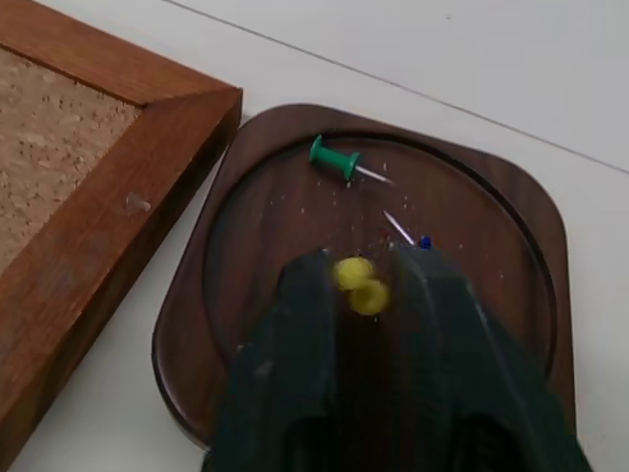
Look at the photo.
What's the camera's distance to the surface at <27, 163>?
A: 37 centimetres
B: 25 centimetres
C: 17 centimetres
D: 12 centimetres
Answer: D
Work out how much farther the surface at <463, 201> lies from the camera than the surface at <132, 404> does.
A: 5 centimetres
B: 3 centimetres
C: 2 centimetres
Answer: B
The surface at <413, 73> is how far from the camera?
A: 2 centimetres
B: 17 centimetres
C: 9 centimetres
D: 4 centimetres
Answer: B
Estimate the distance that separates the surface at <350, 301> and the surface at <400, 132>.
A: 6 centimetres
B: 43 centimetres
C: 22 centimetres
D: 12 centimetres
Answer: A
How far is the surface at <532, 273> away from the surface at <27, 163>?
A: 23 centimetres
B: 7 centimetres
C: 40 centimetres
D: 13 centimetres
Answer: D
Check whether the distance from the camera to the surface at <400, 132> is below 9 centimetres.
A: Yes
B: No
Answer: B
Does the surface at <350, 301> fall at a range of less than 5.3 centimetres from the camera?
A: No
B: Yes
Answer: A
